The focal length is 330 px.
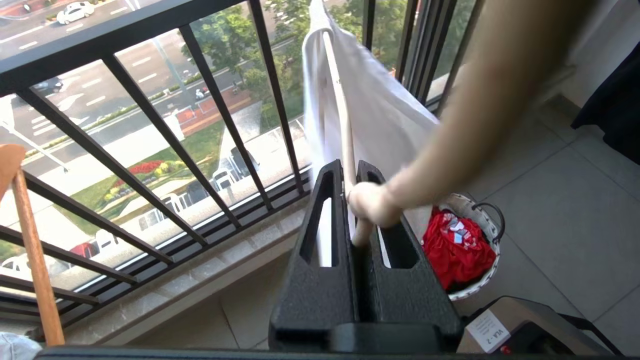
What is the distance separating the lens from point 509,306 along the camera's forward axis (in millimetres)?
978

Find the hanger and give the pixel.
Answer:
(342, 115)

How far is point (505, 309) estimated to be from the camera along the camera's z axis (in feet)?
3.197
